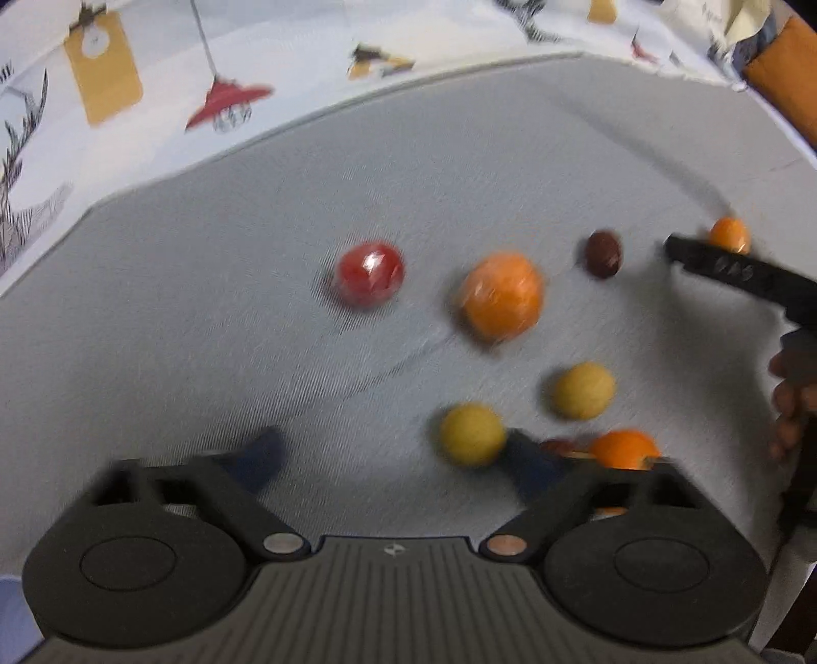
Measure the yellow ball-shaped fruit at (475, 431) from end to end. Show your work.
True size ≈ 2.5 cm
Edge pixels: (450, 457), (495, 412)
Size in the image = √((495 - 450)² + (457 - 412)²) = 64 px
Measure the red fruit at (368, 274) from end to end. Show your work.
True size ≈ 3.1 cm
Edge pixels: (335, 274), (404, 274)
Size in the image = 404 - 335 = 69 px
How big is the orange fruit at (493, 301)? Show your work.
True size ≈ 3.7 cm
Edge pixels: (467, 319), (539, 272)
Size in the image = √((539 - 467)² + (319 - 272)²) = 86 px
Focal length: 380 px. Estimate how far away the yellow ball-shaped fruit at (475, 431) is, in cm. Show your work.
Depth = focal length × true size / size in the image = 380 × 2.5 / 64 = 14.8 cm
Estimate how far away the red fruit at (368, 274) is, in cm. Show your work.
Depth = focal length × true size / size in the image = 380 × 3.1 / 69 = 17.1 cm
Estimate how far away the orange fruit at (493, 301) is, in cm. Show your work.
Depth = focal length × true size / size in the image = 380 × 3.7 / 86 = 16.3 cm
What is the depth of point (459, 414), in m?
0.144
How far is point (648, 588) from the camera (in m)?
0.041
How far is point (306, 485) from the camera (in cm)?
14.1
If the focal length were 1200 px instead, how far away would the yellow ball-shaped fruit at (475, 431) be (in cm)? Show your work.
Depth = focal length × true size / size in the image = 1200 × 2.5 / 64 = 46.9 cm
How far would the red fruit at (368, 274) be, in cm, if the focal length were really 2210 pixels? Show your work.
Depth = focal length × true size / size in the image = 2210 × 3.1 / 69 = 99.3 cm
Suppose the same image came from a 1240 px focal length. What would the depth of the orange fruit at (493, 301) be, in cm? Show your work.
Depth = focal length × true size / size in the image = 1240 × 3.7 / 86 = 53.3 cm
